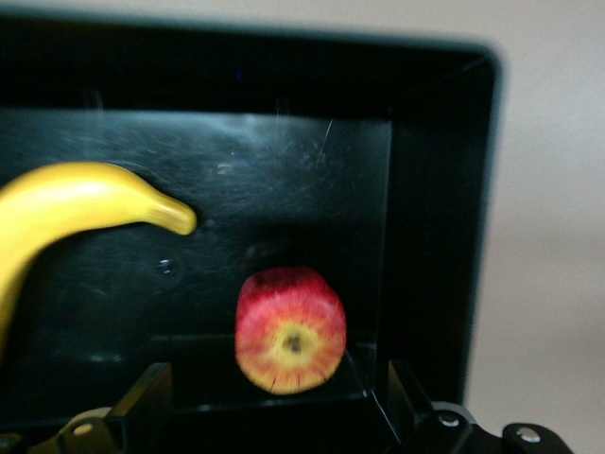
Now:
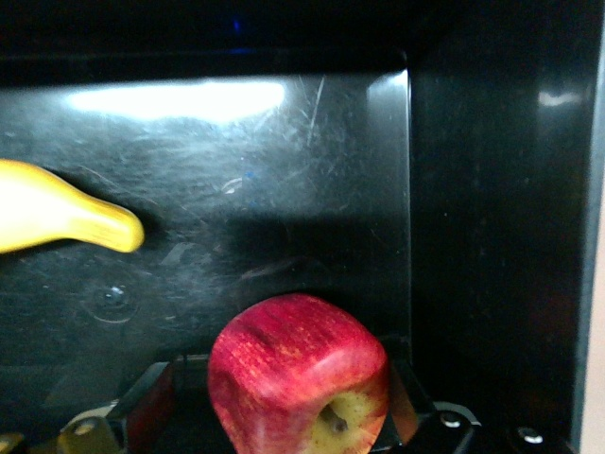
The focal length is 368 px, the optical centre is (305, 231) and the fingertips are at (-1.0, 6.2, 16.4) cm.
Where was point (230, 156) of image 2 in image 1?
[259, 171]
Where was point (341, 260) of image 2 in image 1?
[333, 253]
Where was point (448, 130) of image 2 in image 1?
[414, 169]
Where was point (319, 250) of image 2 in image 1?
[317, 243]
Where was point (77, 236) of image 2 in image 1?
[150, 221]
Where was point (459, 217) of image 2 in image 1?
[416, 229]
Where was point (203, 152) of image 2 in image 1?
[240, 167]
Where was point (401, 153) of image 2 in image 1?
[382, 179]
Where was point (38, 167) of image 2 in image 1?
[124, 169]
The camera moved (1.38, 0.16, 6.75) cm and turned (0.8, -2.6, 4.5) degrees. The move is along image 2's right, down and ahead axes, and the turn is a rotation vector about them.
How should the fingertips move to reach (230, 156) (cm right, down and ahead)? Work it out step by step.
In image 1: (259, 171)
Lens distortion: small
Corrected for the turn = (259, 171) rotated by (-0.8, 2.6, -4.5) degrees = (272, 180)
Disparity in x = 272 - 230 = 42 px
Pixels from centre = 272 - 305 = -33 px
Depth = (focal length * move right - pixels from centre * move ahead) / disparity = (368 * 1.38 - (-33) * 6.75) / 42 = (507.84 - (-222.75)) / 42 = 730.59 / 42 = 17.4 cm
Right of the camera = (x - centre x) * depth / focal length = (230 - 305) * 17.4 / 368 = -3.5 cm
Down from the camera = (y - centre y) * depth / focal length = (156 - 231) * 17.4 / 368 = -3.5 cm
Offset = (right, down, depth) - fingertips = (-3.5, -3.5, 17.4) - (-1.0, 6.2, 16.4) = (-2.5, -9.7, 1.0) cm
Between the fingers? no
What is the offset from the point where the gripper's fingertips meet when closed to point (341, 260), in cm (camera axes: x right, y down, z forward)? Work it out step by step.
In image 1: (333, 253)
Lens distortion: small, but there's too little parallax to triangulate reliably
Depth by eye ≈ 18.9 cm
Right of the camera = (x - centre x) * depth / focal length = (341 - 305) * 18.9 / 368 = 1.8 cm
Down from the camera = (y - centre y) * depth / focal length = (260 - 231) * 18.9 / 368 = 1.5 cm
Offset = (right, down, depth) - fingertips = (1.8, 1.5, 18.9) - (-1.0, 6.2, 16.4) = (2.8, -4.7, 2.5) cm
Between the fingers? no
